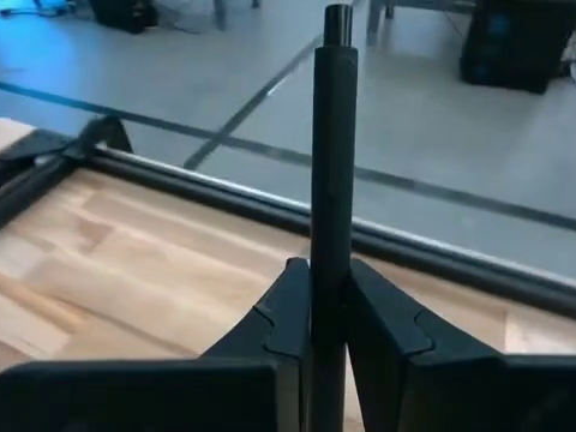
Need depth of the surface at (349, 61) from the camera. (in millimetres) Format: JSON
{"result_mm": 80}
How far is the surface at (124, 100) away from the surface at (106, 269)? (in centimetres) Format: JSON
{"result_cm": 217.7}
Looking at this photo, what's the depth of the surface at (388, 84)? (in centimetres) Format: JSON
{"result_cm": 227.5}
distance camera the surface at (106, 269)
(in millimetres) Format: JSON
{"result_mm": 342}
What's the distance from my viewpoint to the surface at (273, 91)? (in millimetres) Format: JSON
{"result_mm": 2271}
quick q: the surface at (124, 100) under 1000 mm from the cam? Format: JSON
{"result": false}
